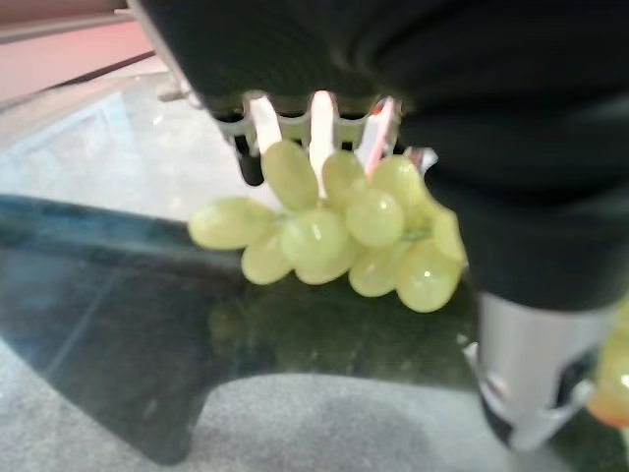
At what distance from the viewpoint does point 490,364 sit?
6.6 cm

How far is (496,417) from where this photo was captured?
71 mm

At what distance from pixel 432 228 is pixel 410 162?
0.106 ft

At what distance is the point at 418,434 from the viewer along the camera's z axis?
0.317ft

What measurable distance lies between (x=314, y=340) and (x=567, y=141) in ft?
0.379

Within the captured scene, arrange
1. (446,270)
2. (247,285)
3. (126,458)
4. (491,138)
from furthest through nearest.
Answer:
(247,285) > (446,270) > (126,458) > (491,138)

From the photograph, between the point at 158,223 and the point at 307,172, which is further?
the point at 158,223

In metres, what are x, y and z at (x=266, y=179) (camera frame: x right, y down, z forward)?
(-0.025, -0.032, 0.136)

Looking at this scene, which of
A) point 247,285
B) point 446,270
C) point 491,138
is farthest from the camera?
point 247,285

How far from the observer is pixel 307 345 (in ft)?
0.436

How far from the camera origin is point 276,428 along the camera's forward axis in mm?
97

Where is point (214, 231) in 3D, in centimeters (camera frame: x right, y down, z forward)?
(-4.9, -1.0, 13.9)

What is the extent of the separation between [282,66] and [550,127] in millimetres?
57

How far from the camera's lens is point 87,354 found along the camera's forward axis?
0.384 feet

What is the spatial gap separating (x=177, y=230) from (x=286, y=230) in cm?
6.7

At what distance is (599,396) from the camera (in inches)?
3.59

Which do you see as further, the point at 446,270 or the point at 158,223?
the point at 158,223

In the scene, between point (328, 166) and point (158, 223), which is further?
point (158, 223)

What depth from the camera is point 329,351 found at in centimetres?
13.1

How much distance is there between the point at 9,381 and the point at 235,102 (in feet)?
0.439

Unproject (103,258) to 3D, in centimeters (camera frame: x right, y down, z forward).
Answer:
(-10.5, 0.3, 14.6)

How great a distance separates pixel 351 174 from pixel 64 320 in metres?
0.130

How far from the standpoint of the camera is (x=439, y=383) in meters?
0.109
